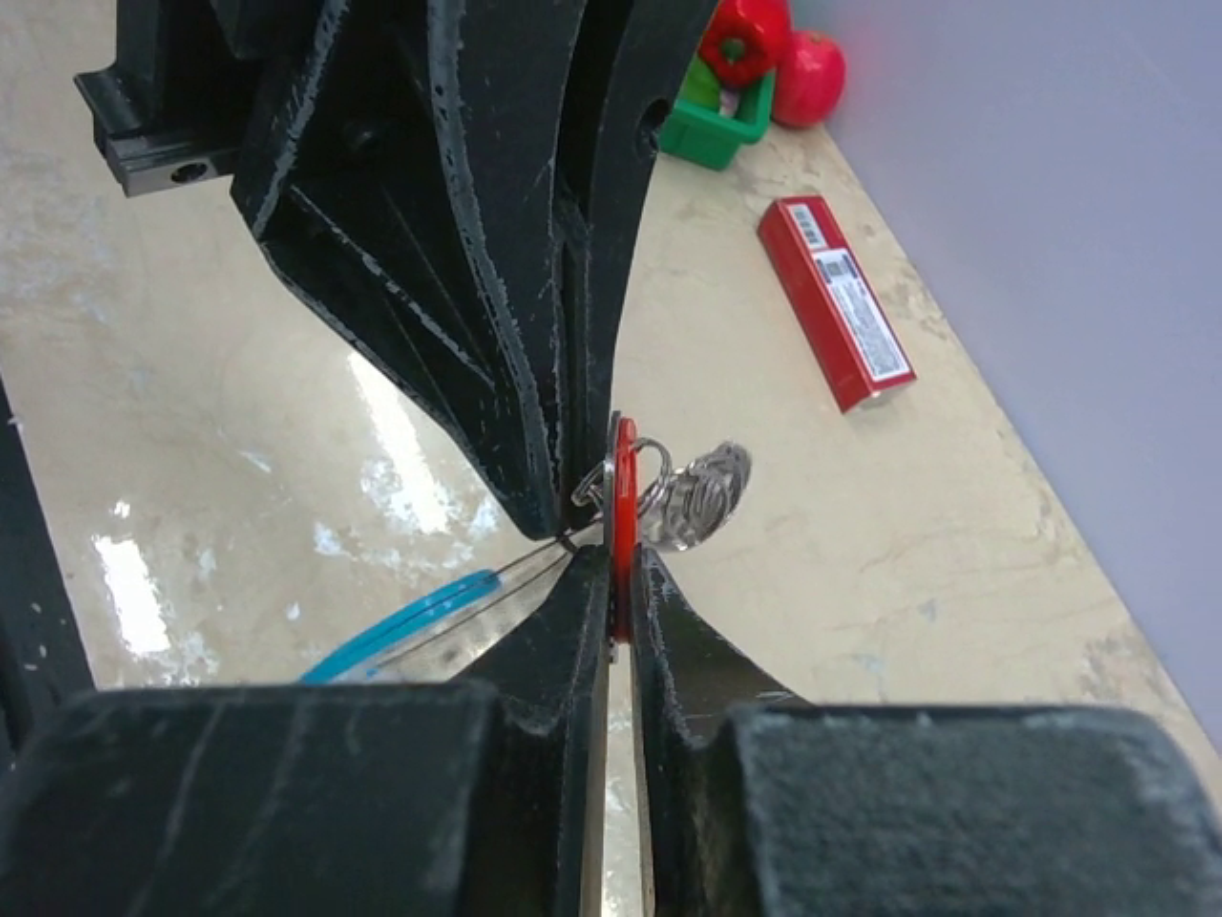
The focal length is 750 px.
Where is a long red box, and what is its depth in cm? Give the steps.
Location: (837, 310)
Opposite edges: (797, 314), (866, 280)
Apparent size = sqrt((866 - 797)^2 + (314 - 280)^2) = 77 px
Actual size: about 6.1 cm
Distance from the camera = focal length * actual size / apparent size = 750 * 6.1 / 77 = 59.4 cm
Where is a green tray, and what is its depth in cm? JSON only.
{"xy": [707, 138], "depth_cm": 63.2}
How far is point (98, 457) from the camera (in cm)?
45.7
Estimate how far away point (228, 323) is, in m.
0.507
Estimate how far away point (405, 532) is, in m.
0.491
